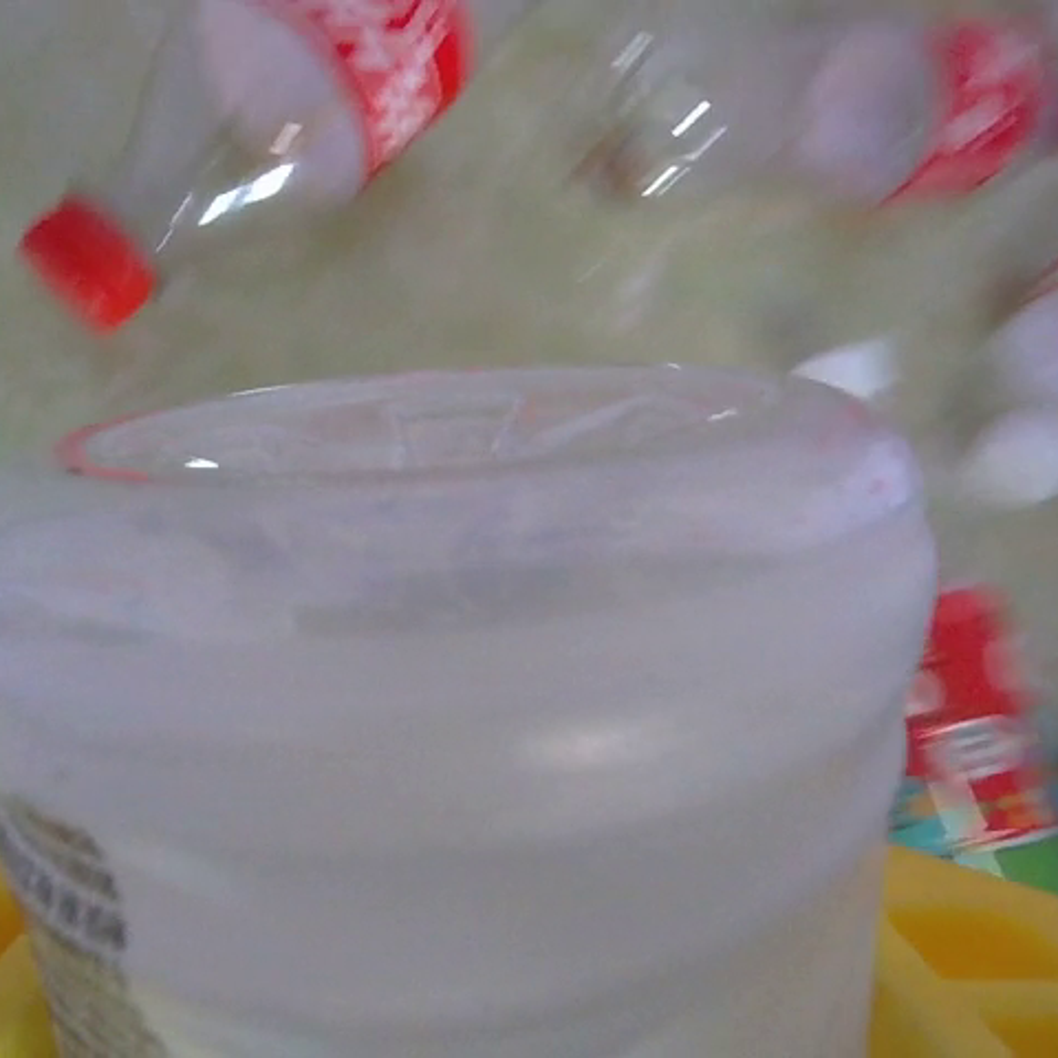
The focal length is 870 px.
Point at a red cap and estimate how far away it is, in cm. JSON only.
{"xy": [76, 247], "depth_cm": 20.5}
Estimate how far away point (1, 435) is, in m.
0.235
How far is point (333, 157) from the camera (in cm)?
23.2
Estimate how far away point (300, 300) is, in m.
0.268
